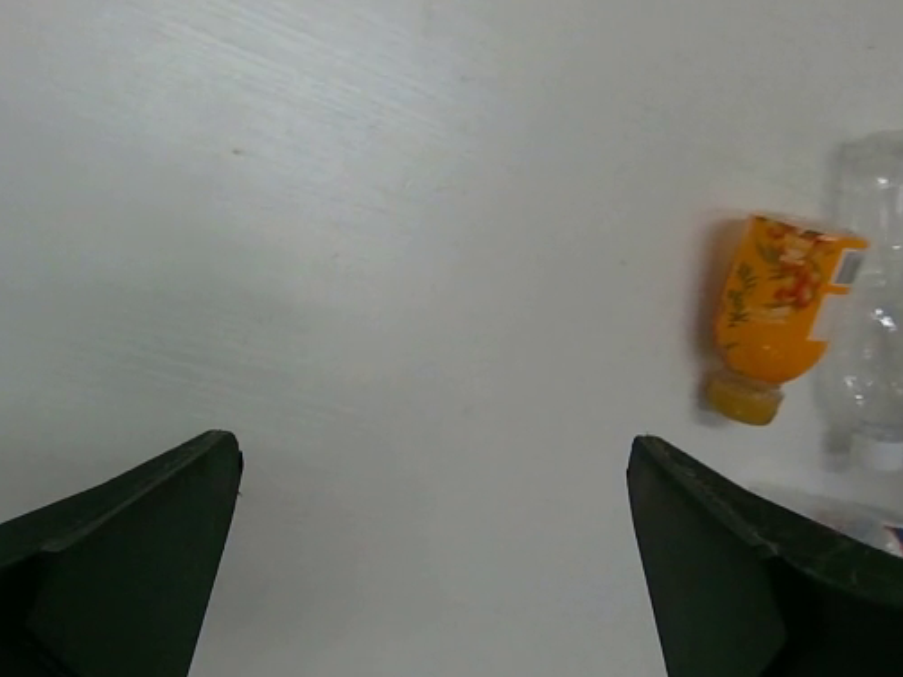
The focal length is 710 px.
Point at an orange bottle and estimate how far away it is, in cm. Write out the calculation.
Location: (794, 272)
Endpoints: (736, 420), (811, 225)
Apparent size = √((811 - 736)² + (420 - 225)²) = 209 px
Physical size ≈ 11.5 cm
Distance from the camera = focal length · physical size / apparent size = 710 · 11.5 / 209 = 39.1 cm
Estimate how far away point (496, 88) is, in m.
0.35
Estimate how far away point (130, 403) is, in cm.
31.7
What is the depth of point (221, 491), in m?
0.14
